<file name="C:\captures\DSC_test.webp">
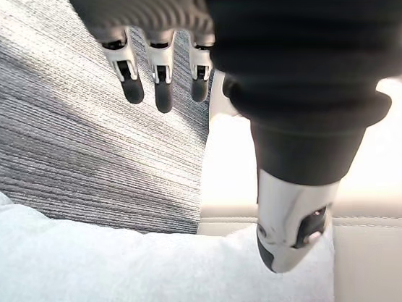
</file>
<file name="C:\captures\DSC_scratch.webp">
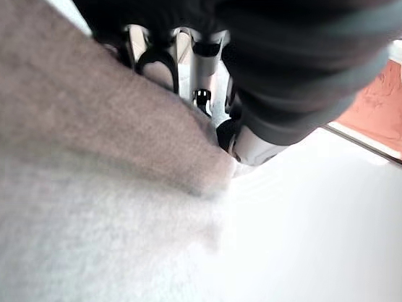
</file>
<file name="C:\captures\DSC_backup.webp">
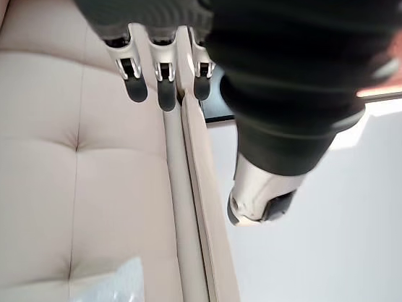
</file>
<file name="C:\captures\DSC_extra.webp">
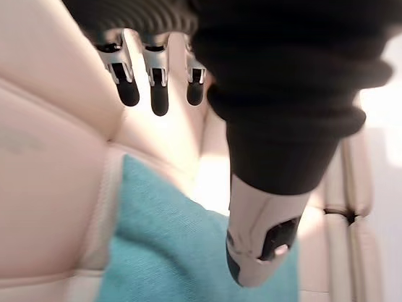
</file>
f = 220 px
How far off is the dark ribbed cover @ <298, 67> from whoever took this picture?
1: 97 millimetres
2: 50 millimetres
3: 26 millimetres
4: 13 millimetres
2
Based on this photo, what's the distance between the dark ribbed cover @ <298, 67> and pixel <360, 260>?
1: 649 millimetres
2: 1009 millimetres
1
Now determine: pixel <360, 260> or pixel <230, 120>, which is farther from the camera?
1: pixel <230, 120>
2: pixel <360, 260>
2
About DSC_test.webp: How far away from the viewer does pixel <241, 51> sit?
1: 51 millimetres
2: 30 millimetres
1
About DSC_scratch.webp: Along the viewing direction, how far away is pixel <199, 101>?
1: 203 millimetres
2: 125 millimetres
2
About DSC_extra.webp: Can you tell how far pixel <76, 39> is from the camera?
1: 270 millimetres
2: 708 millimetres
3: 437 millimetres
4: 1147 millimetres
1
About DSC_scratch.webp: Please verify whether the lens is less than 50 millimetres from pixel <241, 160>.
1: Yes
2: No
2
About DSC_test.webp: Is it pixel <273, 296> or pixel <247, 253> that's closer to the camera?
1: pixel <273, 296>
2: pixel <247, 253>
1
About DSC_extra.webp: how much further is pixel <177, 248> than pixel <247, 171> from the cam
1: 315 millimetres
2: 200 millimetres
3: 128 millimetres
2
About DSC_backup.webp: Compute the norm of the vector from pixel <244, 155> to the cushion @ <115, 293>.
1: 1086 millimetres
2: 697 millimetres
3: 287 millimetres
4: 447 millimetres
3
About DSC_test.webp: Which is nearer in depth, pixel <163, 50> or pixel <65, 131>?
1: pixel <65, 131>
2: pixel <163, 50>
2
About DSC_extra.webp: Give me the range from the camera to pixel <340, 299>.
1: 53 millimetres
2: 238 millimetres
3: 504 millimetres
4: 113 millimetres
3
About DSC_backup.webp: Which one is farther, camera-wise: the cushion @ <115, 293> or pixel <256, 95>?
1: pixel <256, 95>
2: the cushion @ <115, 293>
2
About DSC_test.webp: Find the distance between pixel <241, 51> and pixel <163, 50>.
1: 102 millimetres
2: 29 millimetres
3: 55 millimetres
1
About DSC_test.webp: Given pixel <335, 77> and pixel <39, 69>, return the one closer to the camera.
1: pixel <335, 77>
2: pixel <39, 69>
1
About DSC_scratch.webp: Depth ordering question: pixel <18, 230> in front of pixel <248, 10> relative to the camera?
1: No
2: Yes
1
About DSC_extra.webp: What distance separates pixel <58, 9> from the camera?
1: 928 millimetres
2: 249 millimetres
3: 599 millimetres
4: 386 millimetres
2
